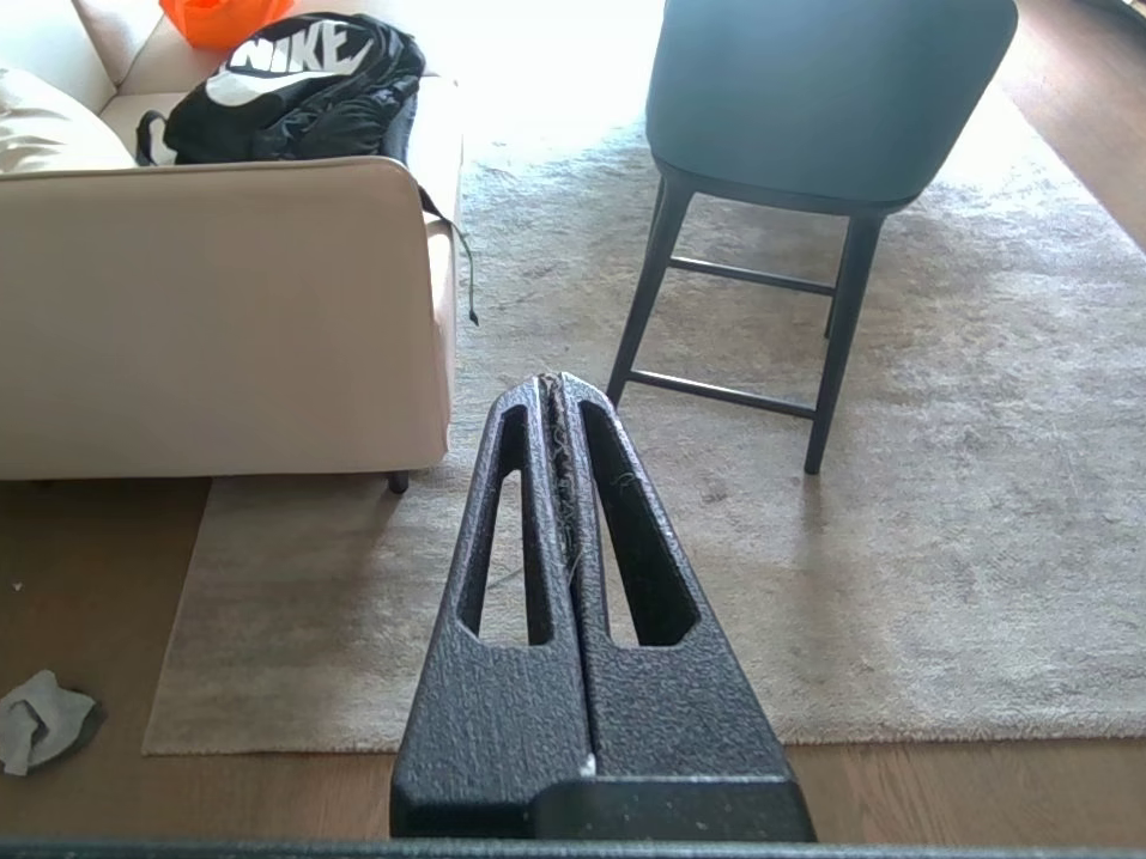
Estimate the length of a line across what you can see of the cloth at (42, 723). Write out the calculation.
Real span ≈ 11.5 cm
Edges: (20, 684), (60, 756)
Apparent span = sqrt((60 - 20)^2 + (756 - 684)^2) = 82 px
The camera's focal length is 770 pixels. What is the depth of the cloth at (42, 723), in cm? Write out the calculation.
Distance = focal length * real span / apparent span = 770 * 11.5 / 82 = 108.0 cm
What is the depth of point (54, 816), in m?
1.030
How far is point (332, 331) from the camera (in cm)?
97.2
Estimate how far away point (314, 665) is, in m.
1.146
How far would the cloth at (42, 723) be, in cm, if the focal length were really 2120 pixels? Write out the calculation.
Distance = focal length * real span / apparent span = 2120 * 11.5 / 82 = 297.3 cm
